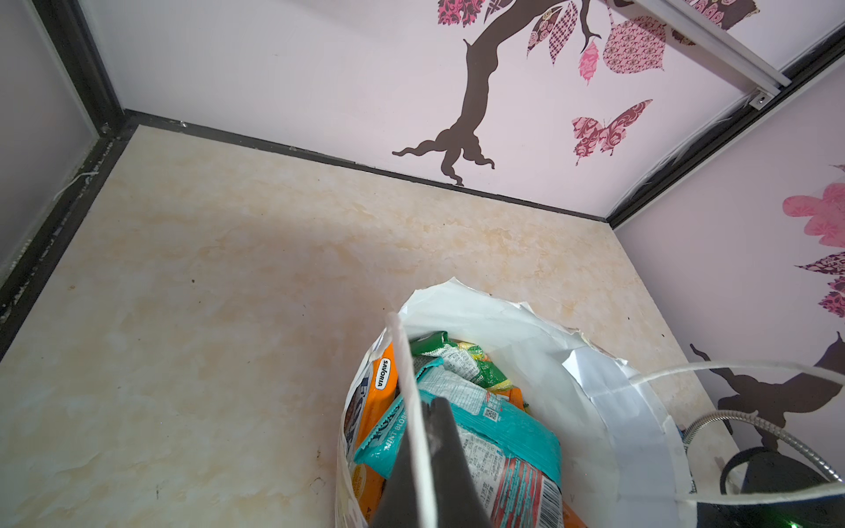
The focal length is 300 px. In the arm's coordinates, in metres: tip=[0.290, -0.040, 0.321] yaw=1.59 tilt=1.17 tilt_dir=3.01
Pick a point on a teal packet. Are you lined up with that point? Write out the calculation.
Teal packet: pixel (488, 416)
Spot straight below the gripper: (324, 482)
Error right in the image ≈ 0.110 m
Error up in the image ≈ 0.035 m
Image right, in the arm's axes = (cos(yaw), sin(yaw)) = (cos(1.59), sin(1.59)) = (-0.019, 1.000)
Image up, in the arm's axes = (-sin(yaw), cos(yaw)) = (-1.000, -0.019)
Move = error right × image right + error up × image up = 0.110 × (-0.019, 1.000) + 0.035 × (-1.000, -0.019) = (-0.037, 0.109) m
Target = tip + move = (0.290, -0.040) + (-0.037, 0.109) = (0.253, 0.069) m
Distance to move = √((-0.037)² + 0.109²) = 0.115 m
Lined up (within 0.02 m)? 0.115 ≥ 0.02, so no
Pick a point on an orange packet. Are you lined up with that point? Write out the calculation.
Orange packet: pixel (368, 482)
Spot straight below the gripper: (324, 482)
Error right in the image ≈ 0.015 m
Error up in the image ≈ -0.007 m
Image right, in the arm's axes = (cos(yaw), sin(yaw)) = (cos(1.59), sin(1.59)) = (-0.019, 1.000)
Image up, in the arm's axes = (-sin(yaw), cos(yaw)) = (-1.000, -0.019)
Move = error right × image right + error up × image up = 0.015 × (-0.019, 1.000) + (-0.007) × (-1.000, -0.019) = (0.007, 0.015) m
Target = tip + move = (0.290, -0.040) + (0.007, 0.015) = (0.297, -0.025) m
Distance to move = √(0.007² + 0.015²) = 0.017 m
Lined up (within 0.02 m)? 0.017 < 0.02, so yes
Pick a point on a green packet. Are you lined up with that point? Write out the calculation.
Green packet: pixel (468, 361)
Spot straight below the gripper: (324, 482)
Error right in the image ≈ 0.114 m
Error up in the image ≈ 0.091 m
Image right, in the arm's axes = (cos(yaw), sin(yaw)) = (cos(1.59), sin(1.59)) = (-0.019, 1.000)
Image up, in the arm's axes = (-sin(yaw), cos(yaw)) = (-1.000, -0.019)
Move = error right × image right + error up × image up = 0.114 × (-0.019, 1.000) + 0.091 × (-1.000, -0.019) = (-0.093, 0.112) m
Target = tip + move = (0.290, -0.040) + (-0.093, 0.112) = (0.197, 0.072) m
Distance to move = √((-0.093)² + 0.112²) = 0.146 m
Lined up (within 0.02 m)? 0.146 ≥ 0.02, so no
